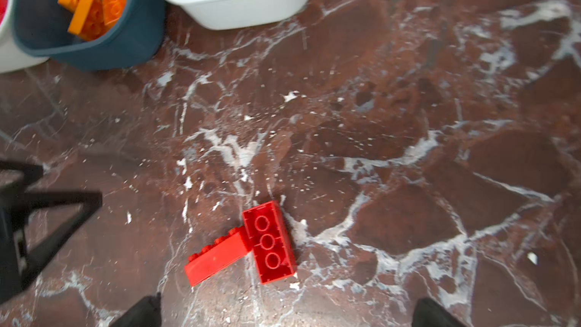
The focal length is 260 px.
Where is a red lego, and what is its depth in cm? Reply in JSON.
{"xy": [268, 235], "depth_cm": 23.8}
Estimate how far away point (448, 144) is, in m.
0.229
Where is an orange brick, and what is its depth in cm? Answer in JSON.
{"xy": [87, 22], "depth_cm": 31.5}
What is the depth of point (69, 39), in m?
0.340
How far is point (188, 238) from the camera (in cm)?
27.7
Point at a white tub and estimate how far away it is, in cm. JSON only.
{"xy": [265, 2], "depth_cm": 24.2}
